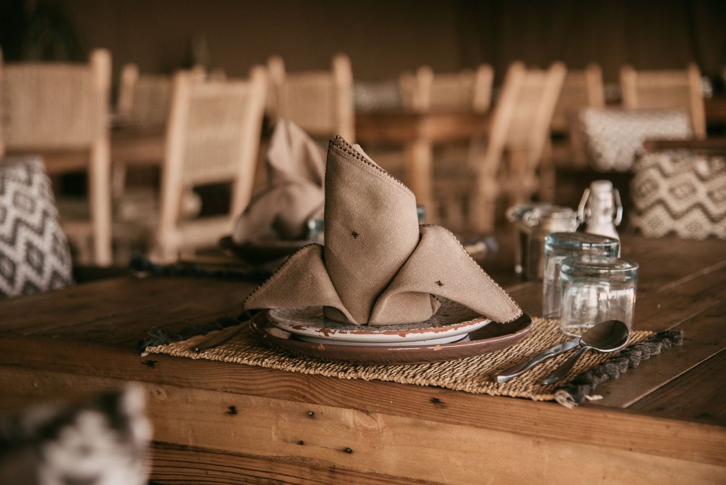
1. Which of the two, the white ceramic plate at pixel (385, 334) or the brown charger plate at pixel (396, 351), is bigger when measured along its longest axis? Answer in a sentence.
It's the brown charger plate.
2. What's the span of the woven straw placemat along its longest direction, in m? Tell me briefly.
Approximately 0.54 m.
